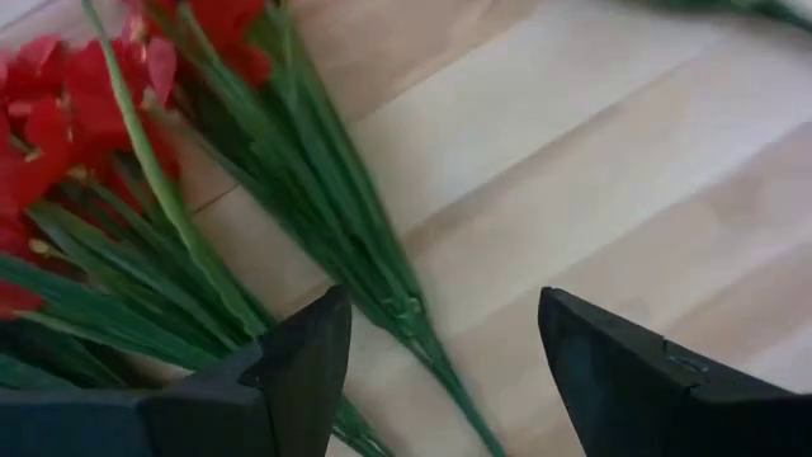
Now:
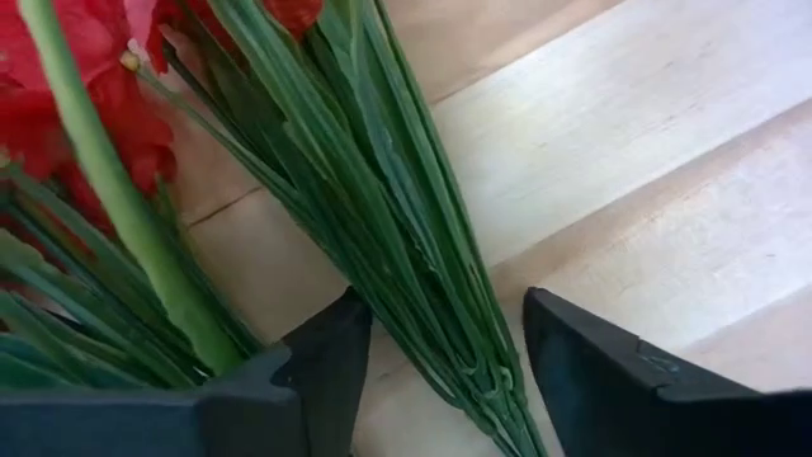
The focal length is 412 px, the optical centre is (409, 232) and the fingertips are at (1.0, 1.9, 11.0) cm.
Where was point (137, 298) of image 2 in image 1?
[164, 256]
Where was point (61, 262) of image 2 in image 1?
[116, 236]
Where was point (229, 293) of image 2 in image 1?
[225, 257]
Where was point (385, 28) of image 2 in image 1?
[316, 75]
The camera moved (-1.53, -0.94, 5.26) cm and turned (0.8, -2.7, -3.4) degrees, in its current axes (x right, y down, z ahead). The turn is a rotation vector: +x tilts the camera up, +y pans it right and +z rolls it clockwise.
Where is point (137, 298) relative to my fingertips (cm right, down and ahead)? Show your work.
In image 1: (164, 256)
Lens distortion: small
With the camera's turn undone = (164, 256) rotated by (-0.8, 2.7, 3.4) degrees = (188, 247)
Shift in x = 188 − 137 = 51 px
Pixels from centre = 188 − 409 = -221 px
Depth = (focal length × move right − pixels from centre × move ahead) / shift = (412 × (-1.53) − (-221) × 5.26) / 51 = (-630.36 − (-1162.46)) / 51 = 532.1 / 51 = 10.4 cm
Right of the camera = (x − centre x) × depth / focal length = (137 − 409) × 10.4 / 412 = -6.9 cm
Down from the camera = (y − centre y) × depth / focal length = (298 − 232) × 10.4 / 412 = 1.7 cm
Offset = (right, down, depth) − fingertips = (-6.9, 1.7, 10.4) − (1.0, 1.9, 11.0) = (-7.9, -0.2, -0.6) cm
Between the fingers? no
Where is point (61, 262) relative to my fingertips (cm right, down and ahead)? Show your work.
In image 1: (116, 236)
Lens distortion: small
With the camera's turn undone = (116, 236) rotated by (-0.8, 2.7, 3.4) degrees = (144, 225)
Shift in x = 144 − 61 = 83 px
Pixels from centre = 144 − 409 = -265 px
Depth = (focal length × move right − pixels from centre × move ahead) / shift = (412 × (-1.53) − (-265) × 5.26) / 83 = (-630.36 − (-1393.9)) / 83 = 763.54 / 83 = 9.2 cm
Right of the camera = (x − centre x) × depth / focal length = (61 − 409) × 9.2 / 412 = -7.8 cm
Down from the camera = (y − centre y) × depth / focal length = (262 − 232) × 9.2 / 412 = 0.7 cm
Offset = (right, down, depth) − fingertips = (-7.8, 0.7, 9.2) − (1.0, 1.9, 11.0) = (-8.8, -1.2, -1.8) cm
Between the fingers? no
